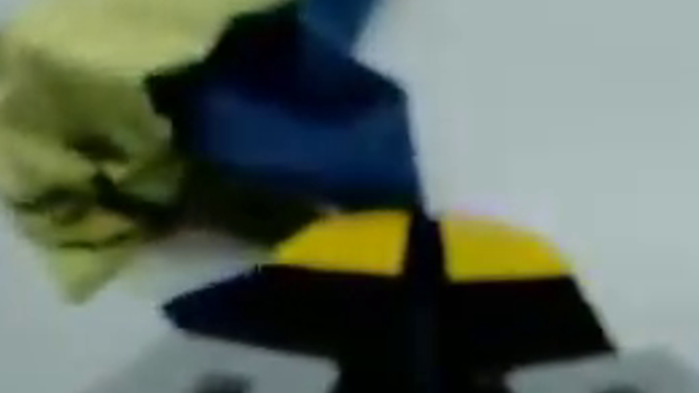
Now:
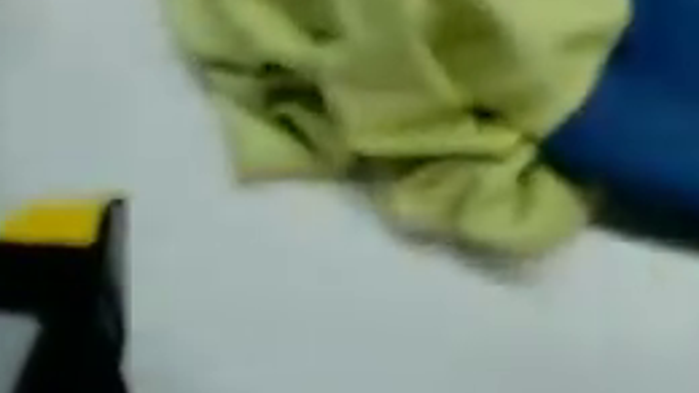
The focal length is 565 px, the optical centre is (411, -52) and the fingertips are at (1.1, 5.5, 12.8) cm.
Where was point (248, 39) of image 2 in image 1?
[35, 170]
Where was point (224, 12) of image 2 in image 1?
[20, 150]
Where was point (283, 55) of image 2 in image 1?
[63, 178]
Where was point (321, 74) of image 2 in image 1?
[97, 184]
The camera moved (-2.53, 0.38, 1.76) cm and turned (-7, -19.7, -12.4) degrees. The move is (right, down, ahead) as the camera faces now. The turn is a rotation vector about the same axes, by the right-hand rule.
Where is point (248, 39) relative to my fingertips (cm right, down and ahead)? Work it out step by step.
In image 1: (35, 170)
Lens distortion: too large to triangulate
Depth by eye: about 20.7 cm
Right of the camera: about -6.2 cm
Down from the camera: about 3.4 cm
Offset = (right, down, depth) - fingertips = (-6.2, 3.4, 20.7) - (1.1, 5.5, 12.8) = (-7.3, -2.1, 7.9) cm
If I closed now, would that point be between the fingertips? no
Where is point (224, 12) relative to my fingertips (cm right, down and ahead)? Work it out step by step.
In image 1: (20, 150)
Lens distortion: too large to triangulate
Depth by eye: about 21.2 cm
Right of the camera: about -7.3 cm
Down from the camera: about 2.5 cm
Offset = (right, down, depth) - fingertips = (-7.3, 2.5, 21.2) - (1.1, 5.5, 12.8) = (-8.4, -3.0, 8.4) cm
If I closed now, would that point be between the fingertips? no
